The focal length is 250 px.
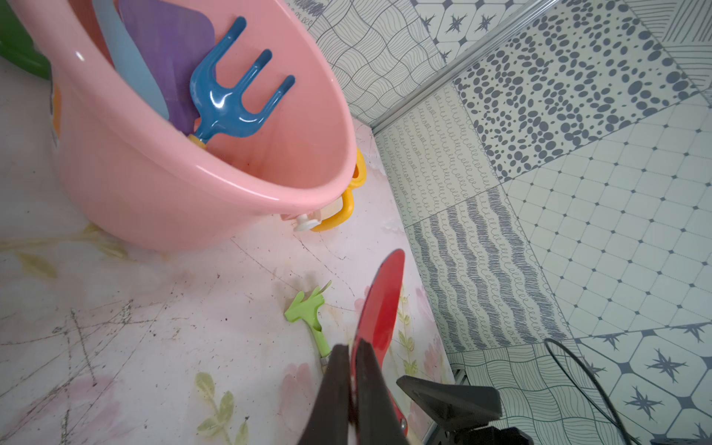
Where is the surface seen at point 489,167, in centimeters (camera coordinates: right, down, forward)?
(36.4, -12.1, 65.7)

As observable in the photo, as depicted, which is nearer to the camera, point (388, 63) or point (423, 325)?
point (423, 325)

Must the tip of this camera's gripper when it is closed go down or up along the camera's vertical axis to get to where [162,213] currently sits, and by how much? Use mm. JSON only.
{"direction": "up", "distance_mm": 53}

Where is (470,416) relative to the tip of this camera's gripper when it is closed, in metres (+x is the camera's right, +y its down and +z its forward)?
(0.098, 0.104, 0.110)

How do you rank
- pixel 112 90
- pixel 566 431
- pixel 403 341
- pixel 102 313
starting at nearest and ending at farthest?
pixel 112 90
pixel 102 313
pixel 403 341
pixel 566 431

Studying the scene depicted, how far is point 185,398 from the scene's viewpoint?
0.724 feet

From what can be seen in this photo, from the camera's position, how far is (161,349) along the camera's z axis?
220 mm

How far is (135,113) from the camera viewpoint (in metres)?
0.101

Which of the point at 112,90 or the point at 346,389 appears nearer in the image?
the point at 346,389

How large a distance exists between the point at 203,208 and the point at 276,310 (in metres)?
0.194

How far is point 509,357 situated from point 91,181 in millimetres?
793

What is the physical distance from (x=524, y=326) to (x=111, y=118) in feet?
2.500

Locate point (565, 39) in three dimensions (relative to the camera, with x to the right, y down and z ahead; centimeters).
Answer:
(49.6, -38.4, 57.6)

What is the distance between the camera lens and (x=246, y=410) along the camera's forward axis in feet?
0.827

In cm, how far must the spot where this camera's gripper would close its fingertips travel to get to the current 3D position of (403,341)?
46.4

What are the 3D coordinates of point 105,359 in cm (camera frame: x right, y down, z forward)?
(-19.1, 10.3, 19.3)

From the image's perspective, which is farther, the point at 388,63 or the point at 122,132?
the point at 388,63

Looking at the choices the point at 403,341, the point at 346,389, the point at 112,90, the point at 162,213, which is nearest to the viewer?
the point at 346,389

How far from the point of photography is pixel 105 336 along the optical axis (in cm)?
19.7

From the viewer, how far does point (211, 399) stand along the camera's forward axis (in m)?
0.233

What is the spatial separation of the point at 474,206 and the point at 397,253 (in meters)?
0.630

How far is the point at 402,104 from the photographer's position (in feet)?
2.622

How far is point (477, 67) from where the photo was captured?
0.693 metres

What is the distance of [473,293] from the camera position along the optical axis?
66.7cm

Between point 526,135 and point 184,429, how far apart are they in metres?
0.782

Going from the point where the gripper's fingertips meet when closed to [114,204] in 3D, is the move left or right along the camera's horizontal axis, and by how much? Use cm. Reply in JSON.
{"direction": "left", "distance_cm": 16.4}

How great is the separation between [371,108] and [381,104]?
1.26 inches
